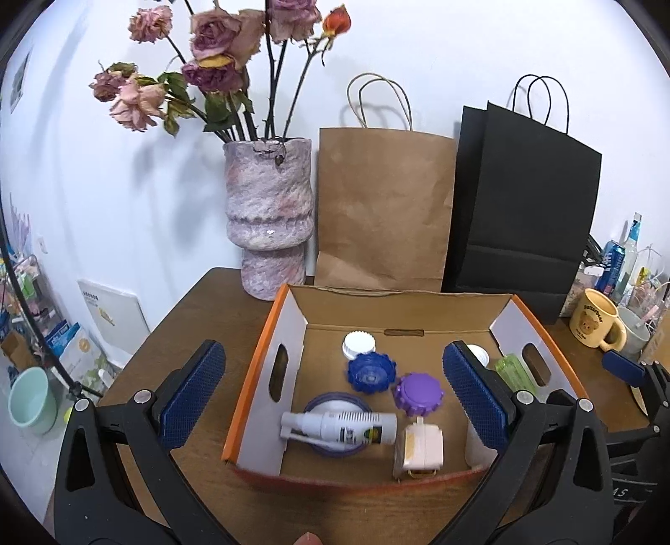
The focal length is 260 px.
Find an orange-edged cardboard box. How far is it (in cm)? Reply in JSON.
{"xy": [268, 348], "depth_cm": 22.2}
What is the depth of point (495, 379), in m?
0.07
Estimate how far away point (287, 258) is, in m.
0.37
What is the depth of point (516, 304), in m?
0.29
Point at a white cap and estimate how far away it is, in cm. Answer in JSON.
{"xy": [359, 344], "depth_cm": 29.6}
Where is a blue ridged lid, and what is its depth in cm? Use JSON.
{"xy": [372, 372], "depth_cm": 25.4}
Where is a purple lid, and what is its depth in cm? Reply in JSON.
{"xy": [418, 394], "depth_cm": 22.8}
